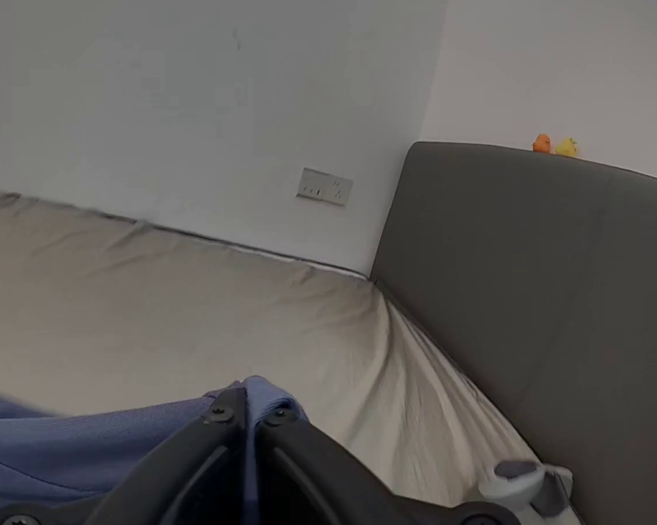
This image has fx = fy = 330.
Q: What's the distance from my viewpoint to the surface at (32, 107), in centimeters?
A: About 67.1 centimeters.
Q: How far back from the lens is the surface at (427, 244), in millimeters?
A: About 901 millimeters.
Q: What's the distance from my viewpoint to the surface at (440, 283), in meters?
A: About 0.817 meters.
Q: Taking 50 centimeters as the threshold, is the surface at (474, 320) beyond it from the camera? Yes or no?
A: Yes.
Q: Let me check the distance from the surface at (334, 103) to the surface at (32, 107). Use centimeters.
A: About 100.6 centimeters.
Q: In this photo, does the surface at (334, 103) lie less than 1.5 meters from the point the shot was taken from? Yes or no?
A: Yes.
